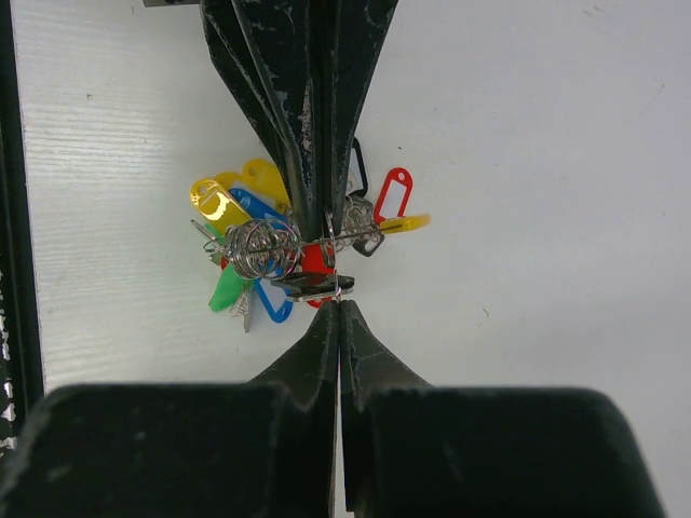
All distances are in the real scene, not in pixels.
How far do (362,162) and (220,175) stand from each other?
0.098 meters

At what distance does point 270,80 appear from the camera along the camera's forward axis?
0.107 metres

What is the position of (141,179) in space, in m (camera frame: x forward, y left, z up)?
(0.248, 0.120, 0.048)

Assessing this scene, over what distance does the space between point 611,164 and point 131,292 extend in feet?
1.392

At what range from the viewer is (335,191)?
0.448 feet

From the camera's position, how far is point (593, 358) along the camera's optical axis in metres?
0.390

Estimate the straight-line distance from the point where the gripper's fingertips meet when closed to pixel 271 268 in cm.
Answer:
3.5

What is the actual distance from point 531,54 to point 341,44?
0.327 meters

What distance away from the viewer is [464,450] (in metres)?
0.031

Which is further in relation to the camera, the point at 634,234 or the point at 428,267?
the point at 634,234

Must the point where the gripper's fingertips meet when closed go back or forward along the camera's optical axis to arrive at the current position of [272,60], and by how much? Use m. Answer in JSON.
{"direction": "back", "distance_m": 0.046}

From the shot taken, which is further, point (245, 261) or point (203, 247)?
point (203, 247)

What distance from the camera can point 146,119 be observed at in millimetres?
249

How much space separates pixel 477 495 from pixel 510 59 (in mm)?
395

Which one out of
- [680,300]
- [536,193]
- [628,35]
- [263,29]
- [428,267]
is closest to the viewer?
[263,29]

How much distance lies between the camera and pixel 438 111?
32.6cm

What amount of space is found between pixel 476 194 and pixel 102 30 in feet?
0.908

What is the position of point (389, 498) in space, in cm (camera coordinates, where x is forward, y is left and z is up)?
(3.0, -0.3, -1.7)

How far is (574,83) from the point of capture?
38.1 centimetres

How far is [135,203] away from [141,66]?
0.082 m

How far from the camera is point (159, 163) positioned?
0.251 m

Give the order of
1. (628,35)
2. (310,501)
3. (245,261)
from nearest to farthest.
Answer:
(310,501) → (245,261) → (628,35)

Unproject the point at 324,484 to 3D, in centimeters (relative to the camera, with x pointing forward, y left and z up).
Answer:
(6.5, 0.3, -3.5)

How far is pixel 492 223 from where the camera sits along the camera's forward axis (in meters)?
0.346

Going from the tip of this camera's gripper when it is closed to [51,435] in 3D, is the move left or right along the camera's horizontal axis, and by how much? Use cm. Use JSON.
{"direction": "left", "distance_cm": 2.0}

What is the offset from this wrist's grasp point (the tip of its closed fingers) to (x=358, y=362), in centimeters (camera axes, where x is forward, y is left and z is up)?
(-6.0, -0.5, -0.5)

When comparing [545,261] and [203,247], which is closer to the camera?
[203,247]
